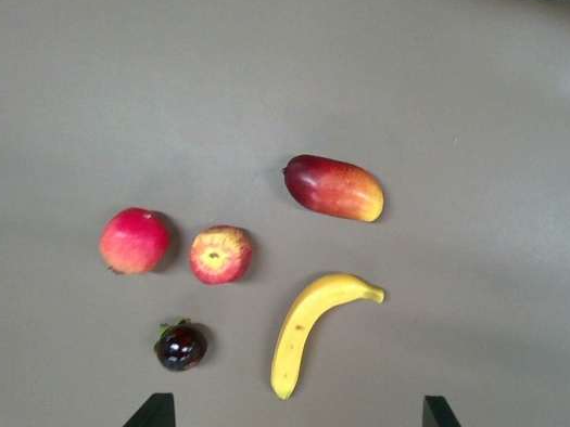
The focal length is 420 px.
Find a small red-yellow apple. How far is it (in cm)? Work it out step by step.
Location: (220, 255)
Edge pixels: (190, 259), (250, 250)
Apparent size = √((250 − 190)² + (259 − 250)²) = 61 px
Real size ≈ 7.0 cm
Distance from the camera = focal length × real size ÷ apparent size = 420 × 7.0 ÷ 61 = 48.2 cm
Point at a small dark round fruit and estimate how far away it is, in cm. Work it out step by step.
Location: (180, 346)
Edge pixels: (163, 365), (197, 331)
Apparent size = √((197 − 163)² + (365 − 331)²) = 48 px
Real size ≈ 5.9 cm
Distance from the camera = focal length × real size ÷ apparent size = 420 × 5.9 ÷ 48 = 51.6 cm
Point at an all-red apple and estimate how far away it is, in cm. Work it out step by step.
Location: (134, 241)
Edge pixels: (110, 266), (160, 216)
Apparent size = √((160 − 110)² + (266 − 216)²) = 71 px
Real size ≈ 8.2 cm
Distance from the camera = focal length × real size ÷ apparent size = 420 × 8.2 ÷ 71 = 48.5 cm
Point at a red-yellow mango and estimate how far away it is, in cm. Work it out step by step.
Location: (334, 188)
Edge pixels: (283, 175), (383, 200)
Apparent size = √((383 − 283)² + (200 − 175)²) = 103 px
Real size ≈ 11.9 cm
Distance from the camera = focal length × real size ÷ apparent size = 420 × 11.9 ÷ 103 = 48.5 cm
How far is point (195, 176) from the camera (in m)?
0.533
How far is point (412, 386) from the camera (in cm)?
55.4
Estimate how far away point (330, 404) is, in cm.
56.3
